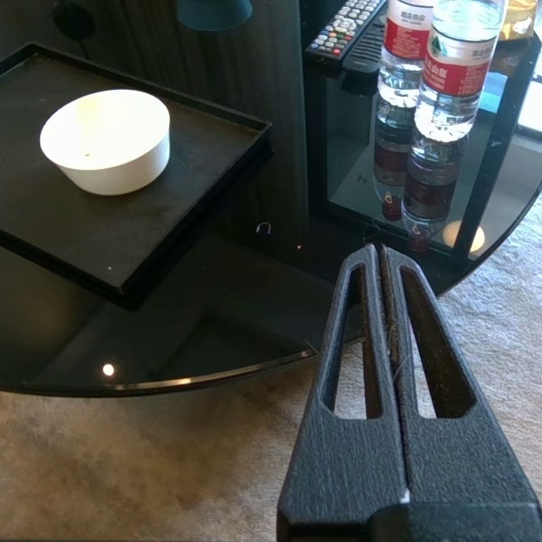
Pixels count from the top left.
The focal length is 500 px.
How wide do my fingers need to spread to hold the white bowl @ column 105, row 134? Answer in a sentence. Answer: To grasp the white bowl @ column 105, row 134, the gripper must open about 11.5cm.
